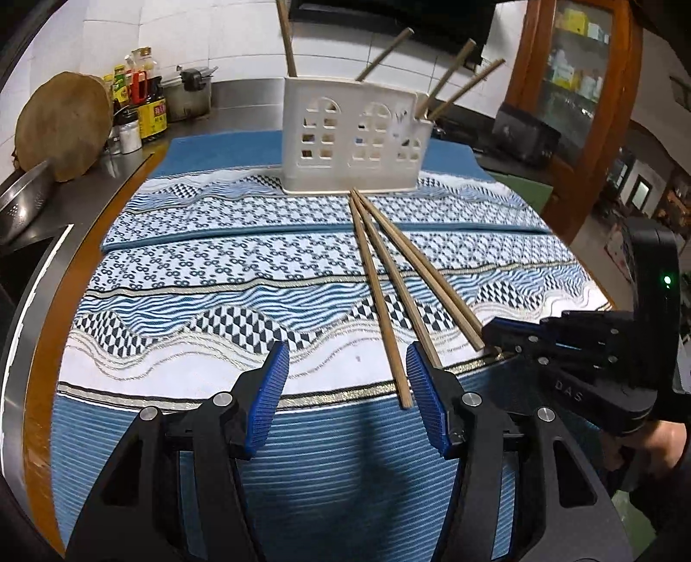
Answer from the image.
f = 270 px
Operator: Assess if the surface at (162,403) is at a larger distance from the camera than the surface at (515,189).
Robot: no
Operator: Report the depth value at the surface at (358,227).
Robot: approximately 273 mm
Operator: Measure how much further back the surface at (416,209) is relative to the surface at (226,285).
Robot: approximately 124 mm
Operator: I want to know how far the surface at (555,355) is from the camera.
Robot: approximately 125 mm
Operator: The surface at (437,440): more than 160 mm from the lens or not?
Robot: no
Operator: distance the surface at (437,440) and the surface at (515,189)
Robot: approximately 1117 mm
